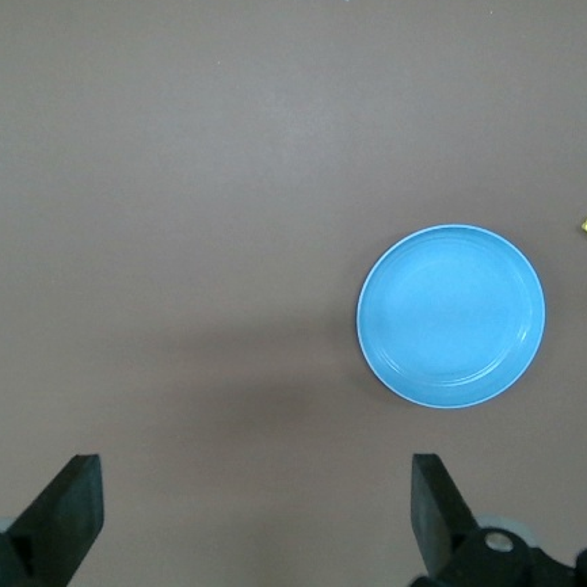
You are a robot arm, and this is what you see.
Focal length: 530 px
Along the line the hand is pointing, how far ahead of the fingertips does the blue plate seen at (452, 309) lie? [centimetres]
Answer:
40.4 centimetres forward.
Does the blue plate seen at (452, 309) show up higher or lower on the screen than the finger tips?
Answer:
In the picture, the blue plate seen at (452, 309) appears higher than the finger tips.
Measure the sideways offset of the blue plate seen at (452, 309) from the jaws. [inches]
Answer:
Something like 7.2 inches right.
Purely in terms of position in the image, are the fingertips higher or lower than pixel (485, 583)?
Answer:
The fingertips are higher in the image.
